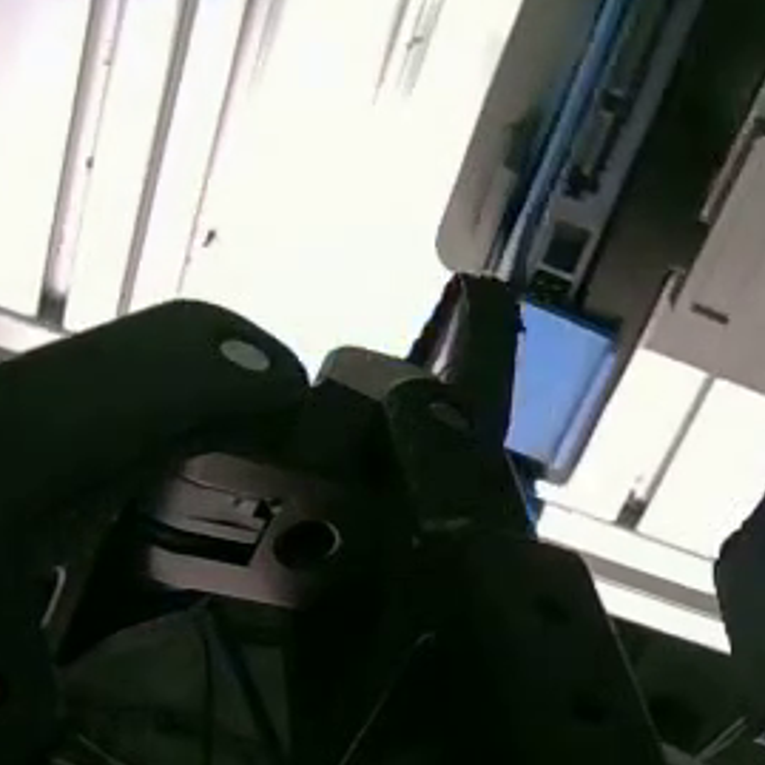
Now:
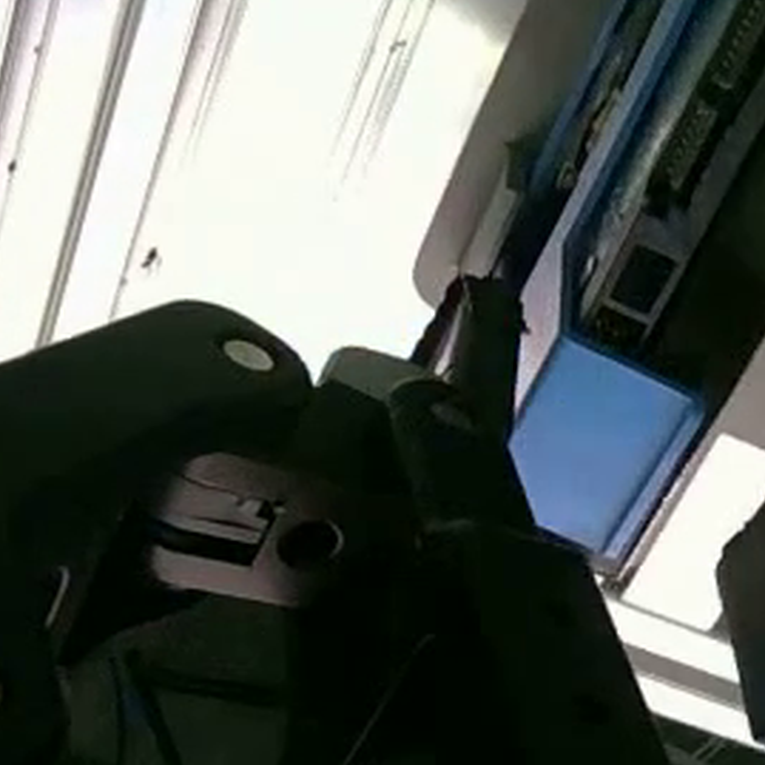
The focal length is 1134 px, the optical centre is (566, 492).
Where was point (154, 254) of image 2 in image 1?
[213, 235]
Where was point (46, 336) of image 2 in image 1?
[117, 312]
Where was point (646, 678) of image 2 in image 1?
[663, 602]
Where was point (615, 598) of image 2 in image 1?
[631, 530]
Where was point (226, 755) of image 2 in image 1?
hidden
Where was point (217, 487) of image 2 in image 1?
on the gripper
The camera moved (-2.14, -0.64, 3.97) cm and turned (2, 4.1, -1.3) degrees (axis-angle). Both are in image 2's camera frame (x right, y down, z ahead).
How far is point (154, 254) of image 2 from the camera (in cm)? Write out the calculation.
Match in image 1: (213, 235)
Lens distortion: small
With the camera's turn undone = (213, 235) rotated by (-2, -4.1, 1.3) degrees = (130, 261)
Disparity in x = 130 - 154 = -24 px
Pixels from centre = 130 - 566 = -436 px
Depth = (focal length * move right - pixels from centre * move ahead) / disparity = (1134 * (-2.14) - (-436) * 3.97) / (-24) = (-2426.76 - (-1730.92)) / (-24) = -695.84 / (-24) = 29.0 cm
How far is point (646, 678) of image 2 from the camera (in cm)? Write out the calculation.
Match in image 1: (663, 602)
Lens distortion: small
With the camera's turn undone = (663, 602) rotated by (-2, -4.1, 1.3) degrees = (579, 643)
Disparity in x = 579 - 646 = -67 px
Pixels from centre = 579 - 566 = 13 px
Depth = (focal length * move right - pixels from centre * move ahead) / disparity = (1134 * (-2.14) - 13 * 3.97) / (-67) = (-2426.76 - 51.61) / (-67) = -2478.37 / (-67) = 37.0 cm
